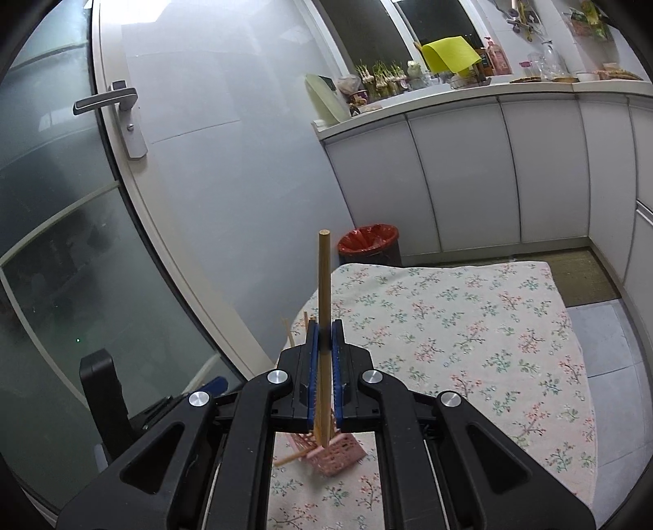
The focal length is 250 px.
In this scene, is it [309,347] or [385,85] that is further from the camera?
[385,85]

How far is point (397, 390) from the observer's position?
0.227 ft

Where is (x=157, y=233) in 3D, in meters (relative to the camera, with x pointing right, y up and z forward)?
(-0.279, 0.055, 0.345)

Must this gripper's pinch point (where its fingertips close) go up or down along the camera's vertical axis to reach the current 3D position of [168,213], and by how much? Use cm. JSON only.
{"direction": "up", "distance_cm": 12.8}

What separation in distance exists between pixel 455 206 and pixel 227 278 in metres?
0.913

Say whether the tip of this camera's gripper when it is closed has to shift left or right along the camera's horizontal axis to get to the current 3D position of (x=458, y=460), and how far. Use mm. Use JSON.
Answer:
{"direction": "right", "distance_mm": 31}

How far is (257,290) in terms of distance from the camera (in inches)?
27.22

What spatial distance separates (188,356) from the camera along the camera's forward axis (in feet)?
1.263

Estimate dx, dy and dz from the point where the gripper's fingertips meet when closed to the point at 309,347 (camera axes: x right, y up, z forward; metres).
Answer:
(-0.007, 0.005, -0.035)

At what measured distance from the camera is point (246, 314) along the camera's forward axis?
0.653m

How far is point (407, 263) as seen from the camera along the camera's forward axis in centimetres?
119.3

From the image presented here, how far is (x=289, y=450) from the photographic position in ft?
1.100

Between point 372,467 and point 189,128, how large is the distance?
2.664 ft

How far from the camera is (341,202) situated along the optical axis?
1.141 m

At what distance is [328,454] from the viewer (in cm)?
25.2

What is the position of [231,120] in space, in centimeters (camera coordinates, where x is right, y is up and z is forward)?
(-28.7, 44.1, 63.0)

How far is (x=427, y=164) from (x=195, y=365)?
102.4 cm

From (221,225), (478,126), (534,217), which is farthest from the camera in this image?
(534,217)

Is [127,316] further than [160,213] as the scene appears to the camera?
No

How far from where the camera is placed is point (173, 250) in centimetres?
36.8

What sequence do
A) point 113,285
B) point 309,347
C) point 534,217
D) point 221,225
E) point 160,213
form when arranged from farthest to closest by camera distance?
1. point 534,217
2. point 221,225
3. point 160,213
4. point 113,285
5. point 309,347

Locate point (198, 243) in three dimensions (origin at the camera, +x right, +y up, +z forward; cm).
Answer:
(-30.5, 5.5, 54.5)

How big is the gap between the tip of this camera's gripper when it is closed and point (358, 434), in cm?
30.6

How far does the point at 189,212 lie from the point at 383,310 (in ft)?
1.680

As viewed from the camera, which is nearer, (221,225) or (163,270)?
(163,270)

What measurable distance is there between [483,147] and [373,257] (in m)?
0.632

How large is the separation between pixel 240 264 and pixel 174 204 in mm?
241
